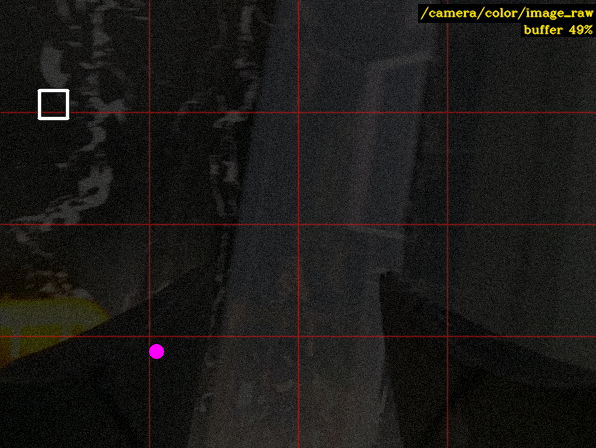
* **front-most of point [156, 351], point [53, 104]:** Point [156, 351].
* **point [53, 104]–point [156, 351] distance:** 24.2cm.
